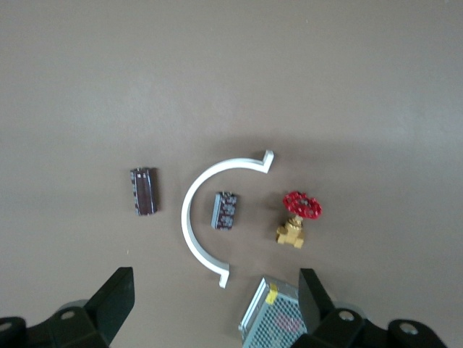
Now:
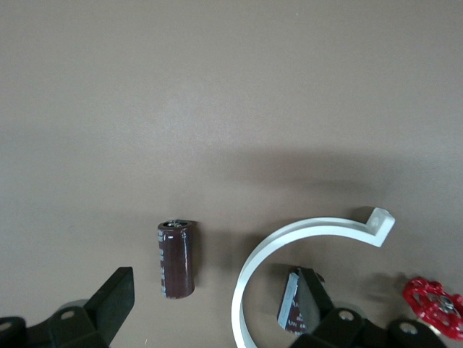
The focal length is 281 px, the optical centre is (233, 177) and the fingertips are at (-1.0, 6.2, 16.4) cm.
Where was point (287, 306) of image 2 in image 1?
[215, 214]
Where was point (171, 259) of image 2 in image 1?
[140, 189]
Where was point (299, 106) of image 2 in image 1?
[217, 88]
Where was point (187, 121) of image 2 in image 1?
[145, 101]
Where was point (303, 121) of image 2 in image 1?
[220, 98]
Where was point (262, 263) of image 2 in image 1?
[199, 188]
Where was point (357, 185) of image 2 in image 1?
[256, 137]
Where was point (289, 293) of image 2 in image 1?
[216, 206]
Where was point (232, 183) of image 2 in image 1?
[177, 141]
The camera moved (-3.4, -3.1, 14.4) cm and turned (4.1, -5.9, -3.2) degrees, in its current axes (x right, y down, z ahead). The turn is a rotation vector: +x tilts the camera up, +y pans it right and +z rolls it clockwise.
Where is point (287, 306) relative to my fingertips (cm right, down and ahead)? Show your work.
Same point in image 1: (215, 214)
Lens distortion: small
Corrected for the turn = (215, 214) rotated by (-4.1, 5.9, 3.2) degrees = (241, 234)
Disparity in y = 234 - 306 = -72 px
Pixels from centre = 234 - 177 = 57 px
Depth = (focal length * move down - pixels from centre * move ahead) / disparity = (281 * (-3.1) - 57 * 14.4) / (-72) = (-871.1 - 820.8) / (-72) = -1691.9 / (-72) = 23.5 cm
Right of the camera = (x - centre x) * depth / focal length = (287 - 233) * 23.5 / 281 = 4.5 cm
Down from the camera = (y - centre y) * depth / focal length = (306 - 177) * 23.5 / 281 = 10.8 cm
From the fingertips = (right, down, depth) - fingertips = (4.5, 10.8, 23.5) - (-1.0, 6.2, 16.4) = (5.5, 4.6, 7.1) cm
If I closed now, would that point be between the fingertips? no
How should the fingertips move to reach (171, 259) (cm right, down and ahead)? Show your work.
Same point in image 1: (140, 189)
Lens distortion: small
Corrected for the turn = (140, 189) rotated by (-4.1, 5.9, 3.2) degrees = (170, 204)
Disparity in y = 204 - 259 = -55 px
Pixels from centre = 204 - 177 = 27 px
Depth = (focal length * move down - pixels from centre * move ahead) / disparity = (281 * (-3.1) - 27 * 14.4) / (-55) = (-871.1 - 388.8) / (-55) = -1259.9 / (-55) = 22.9 cm
Right of the camera = (x - centre x) * depth / focal length = (171 - 233) * 22.9 / 281 = -5.1 cm
Down from the camera = (y - centre y) * depth / focal length = (259 - 177) * 22.9 / 281 = 6.7 cm
From the fingertips = (right, down, depth) - fingertips = (-5.1, 6.7, 22.9) - (-1.0, 6.2, 16.4) = (-4.1, 0.5, 6.5) cm
If I closed now, would that point be between the fingertips? no
